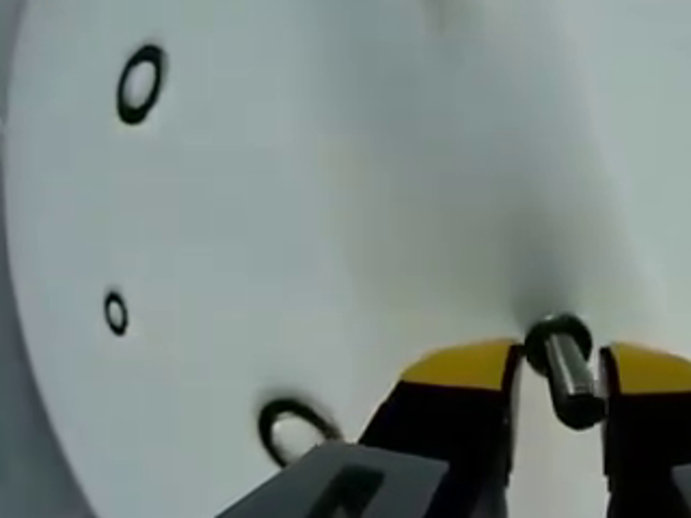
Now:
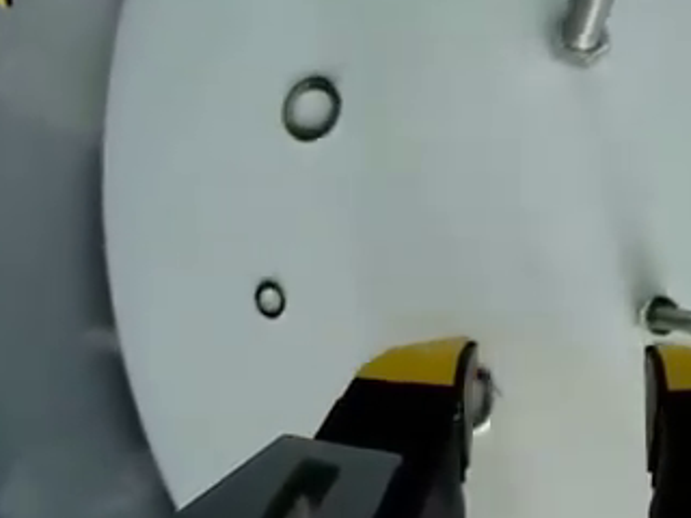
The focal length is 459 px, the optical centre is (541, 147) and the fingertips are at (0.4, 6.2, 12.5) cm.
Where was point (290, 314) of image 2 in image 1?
[133, 329]
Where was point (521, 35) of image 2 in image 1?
out of view
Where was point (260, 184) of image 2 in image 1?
[100, 179]
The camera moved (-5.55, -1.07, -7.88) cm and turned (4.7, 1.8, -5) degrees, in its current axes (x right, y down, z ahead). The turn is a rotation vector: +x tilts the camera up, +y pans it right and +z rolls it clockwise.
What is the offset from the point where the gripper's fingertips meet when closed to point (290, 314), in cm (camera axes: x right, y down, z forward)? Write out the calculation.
In image 1: (133, 329)
Lens distortion: too large to triangulate
Depth by eye ≈ 18.5 cm
Right of the camera ≈ -12.0 cm
Down from the camera ≈ 8.0 cm
Offset = (right, down, depth) - fingertips = (-12.0, 8.0, 18.5) - (0.4, 6.2, 12.5) = (-12.4, 1.8, 6.0) cm
Between the fingers? no
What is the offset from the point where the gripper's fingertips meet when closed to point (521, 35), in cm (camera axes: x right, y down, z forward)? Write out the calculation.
In image 1: out of view, so can't triangulate
Depth by eye ≈ 23.9 cm
Right of the camera ≈ -1.1 cm
Down from the camera ≈ -6.0 cm
Offset = (right, down, depth) - fingertips = (-1.1, -6.0, 23.9) - (0.4, 6.2, 12.5) = (-1.5, -12.2, 11.4) cm
Between the fingers? no
